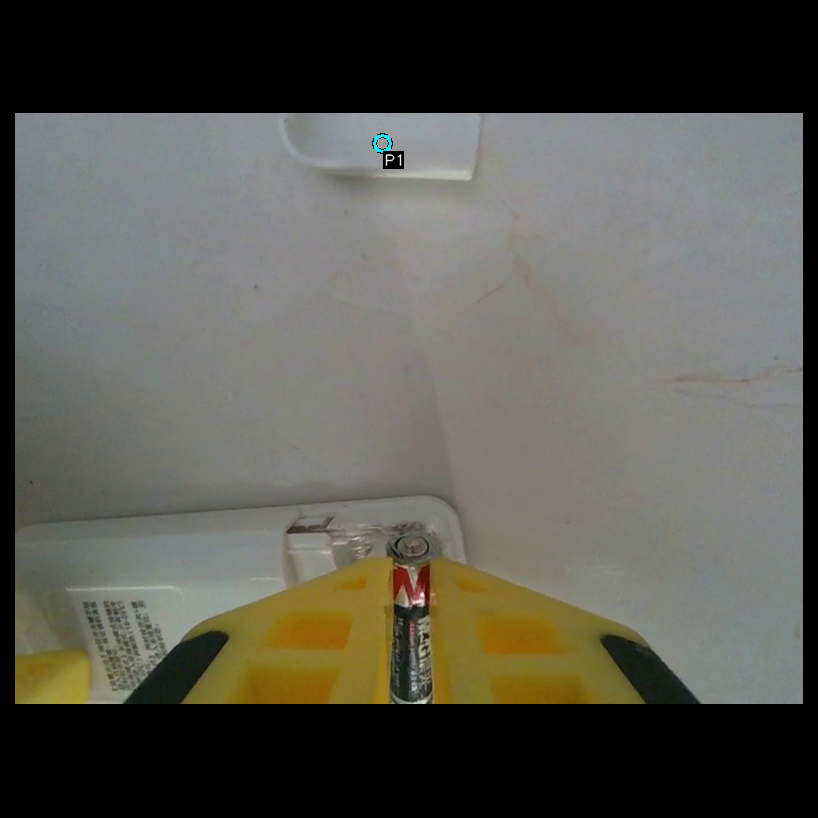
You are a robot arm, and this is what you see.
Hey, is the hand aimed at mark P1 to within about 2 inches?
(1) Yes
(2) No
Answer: 2
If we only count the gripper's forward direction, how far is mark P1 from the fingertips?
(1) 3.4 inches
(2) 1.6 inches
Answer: 2
